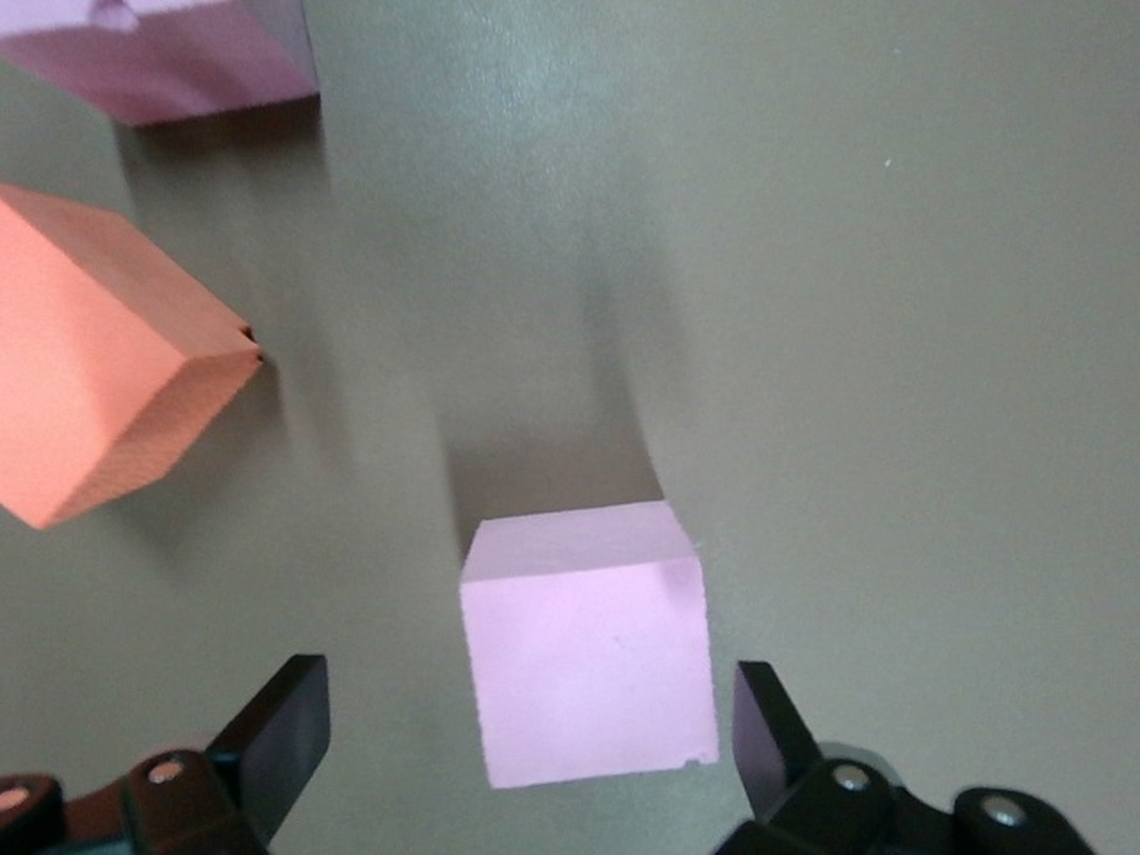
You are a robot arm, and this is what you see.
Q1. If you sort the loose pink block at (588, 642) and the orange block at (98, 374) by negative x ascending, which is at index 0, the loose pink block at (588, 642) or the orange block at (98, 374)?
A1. the loose pink block

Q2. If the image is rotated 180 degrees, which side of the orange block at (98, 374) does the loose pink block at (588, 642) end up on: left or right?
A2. left

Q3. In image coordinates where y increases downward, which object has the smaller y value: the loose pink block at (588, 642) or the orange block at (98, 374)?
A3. the orange block

